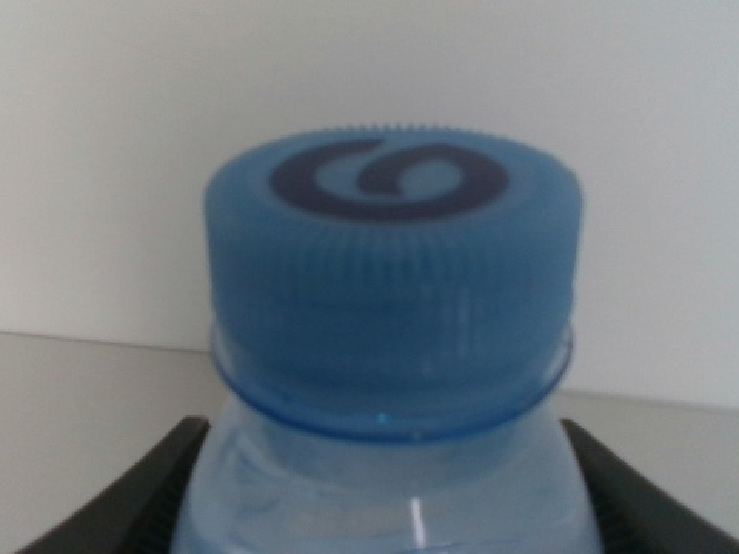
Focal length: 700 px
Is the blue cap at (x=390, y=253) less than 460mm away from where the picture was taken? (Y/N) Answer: Y
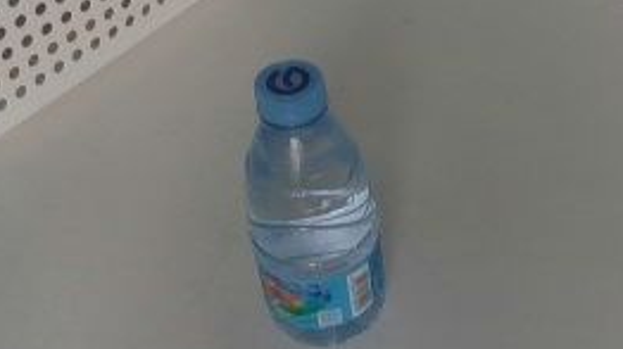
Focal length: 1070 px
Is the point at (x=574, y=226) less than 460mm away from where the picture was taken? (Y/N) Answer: N
